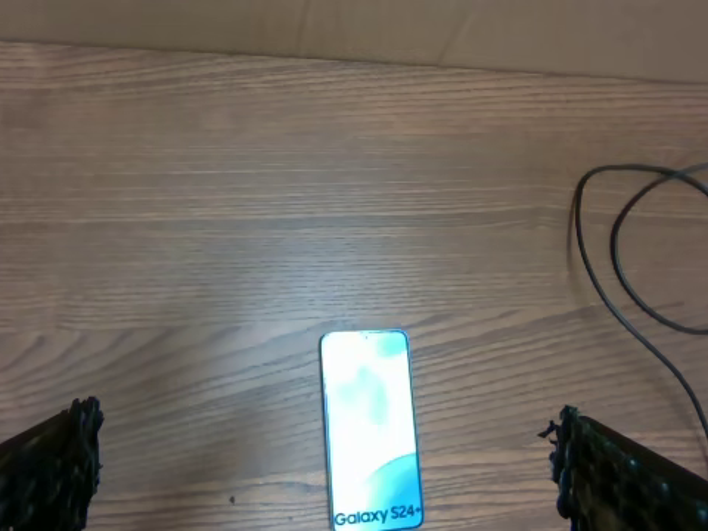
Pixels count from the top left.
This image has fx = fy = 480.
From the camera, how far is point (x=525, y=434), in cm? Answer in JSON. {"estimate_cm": 42.8}
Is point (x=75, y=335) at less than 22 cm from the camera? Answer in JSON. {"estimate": false}
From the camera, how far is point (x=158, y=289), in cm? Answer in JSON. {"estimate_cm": 37.9}
